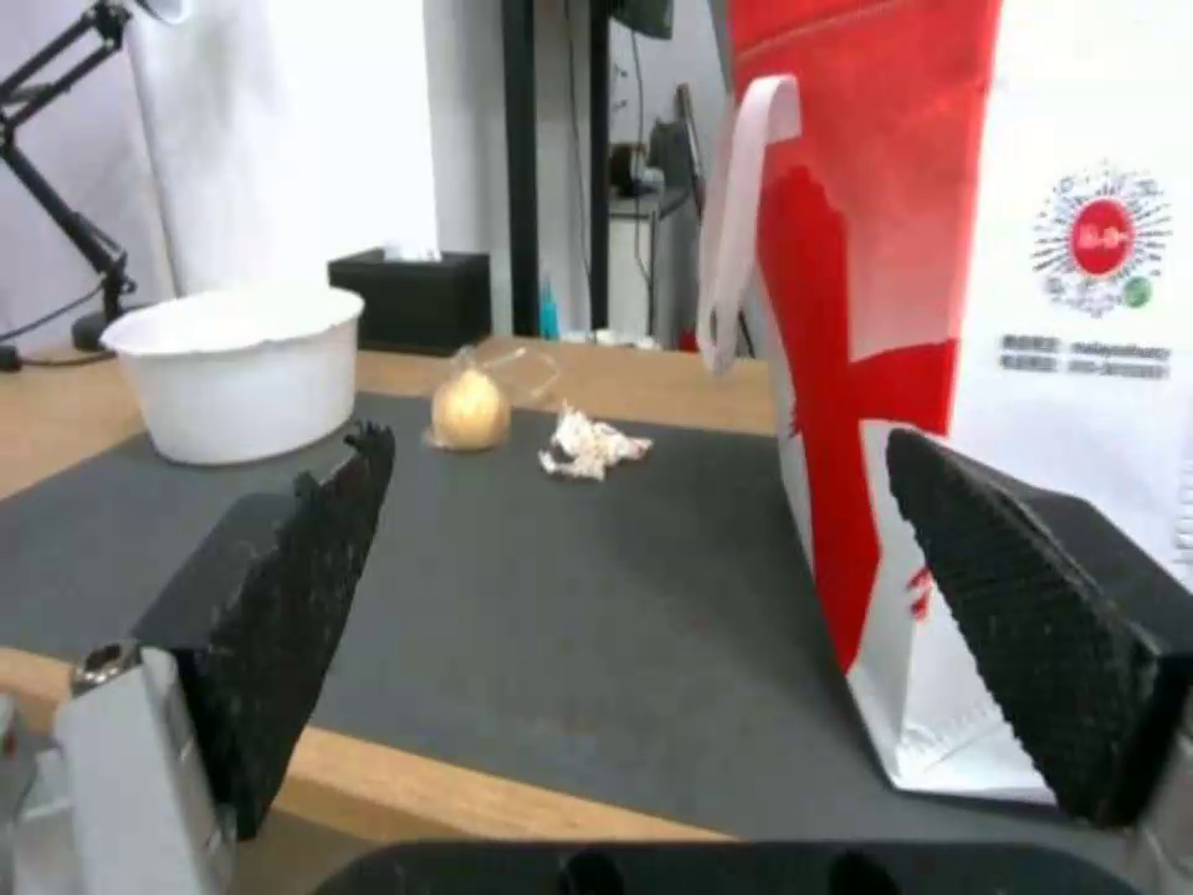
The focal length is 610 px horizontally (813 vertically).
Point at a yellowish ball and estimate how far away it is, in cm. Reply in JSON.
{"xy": [470, 408], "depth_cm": 58.7}
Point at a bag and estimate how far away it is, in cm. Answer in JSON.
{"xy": [955, 182], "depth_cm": 23.8}
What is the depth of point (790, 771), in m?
0.315
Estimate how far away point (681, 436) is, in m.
0.626
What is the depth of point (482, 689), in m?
0.357
